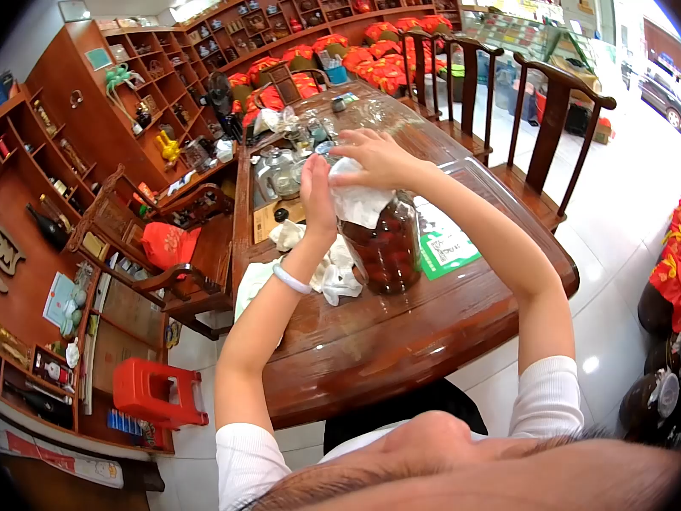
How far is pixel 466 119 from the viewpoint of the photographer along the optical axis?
1.10 meters

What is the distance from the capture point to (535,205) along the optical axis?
33.30 inches

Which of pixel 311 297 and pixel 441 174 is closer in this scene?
pixel 441 174

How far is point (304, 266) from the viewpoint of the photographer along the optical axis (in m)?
0.34

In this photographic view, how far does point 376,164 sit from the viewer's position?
30.7cm

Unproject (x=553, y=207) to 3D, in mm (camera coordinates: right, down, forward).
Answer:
(855, -193, 775)

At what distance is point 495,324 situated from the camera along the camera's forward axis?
0.44 m

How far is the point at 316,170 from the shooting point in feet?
1.06

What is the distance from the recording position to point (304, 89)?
77.07 inches

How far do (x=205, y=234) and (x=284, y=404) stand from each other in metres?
1.13

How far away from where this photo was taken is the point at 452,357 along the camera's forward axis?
46.1cm

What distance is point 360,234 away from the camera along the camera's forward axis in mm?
446

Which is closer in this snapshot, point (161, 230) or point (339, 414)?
point (339, 414)

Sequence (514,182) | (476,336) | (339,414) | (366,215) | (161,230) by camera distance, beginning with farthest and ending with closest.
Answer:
1. (161,230)
2. (514,182)
3. (339,414)
4. (476,336)
5. (366,215)

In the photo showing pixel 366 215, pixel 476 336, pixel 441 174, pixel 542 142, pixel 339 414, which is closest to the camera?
pixel 441 174

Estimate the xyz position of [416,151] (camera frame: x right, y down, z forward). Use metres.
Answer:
(0.250, -0.345, 0.791)

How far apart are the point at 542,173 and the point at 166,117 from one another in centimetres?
262.1

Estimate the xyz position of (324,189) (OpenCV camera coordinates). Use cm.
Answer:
(-2.0, -8.3, 32.5)

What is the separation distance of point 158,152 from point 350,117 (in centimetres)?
137.8

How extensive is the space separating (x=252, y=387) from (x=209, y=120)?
3562 mm

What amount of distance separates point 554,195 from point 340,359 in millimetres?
1040

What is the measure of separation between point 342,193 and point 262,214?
23.56 inches

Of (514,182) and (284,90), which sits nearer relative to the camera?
(514,182)
